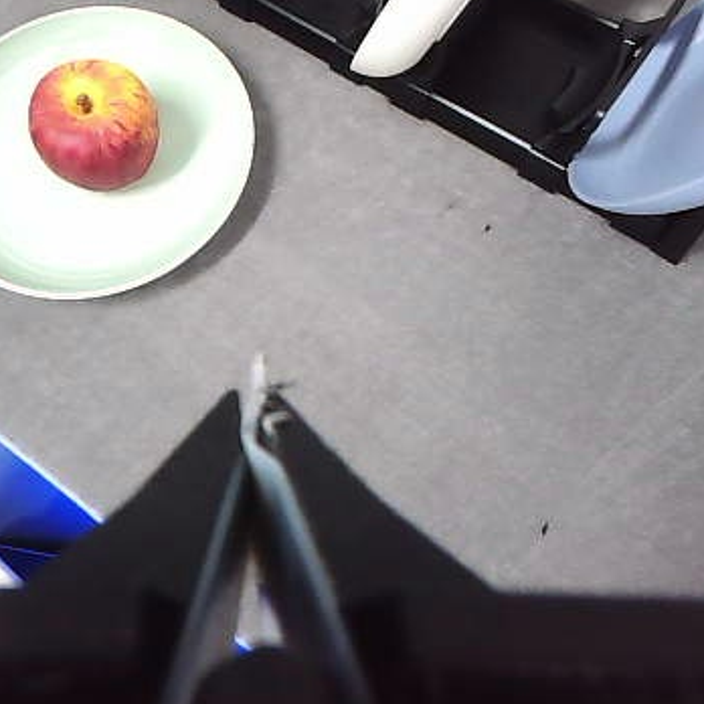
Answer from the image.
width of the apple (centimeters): 7.0
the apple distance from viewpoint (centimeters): 50.0
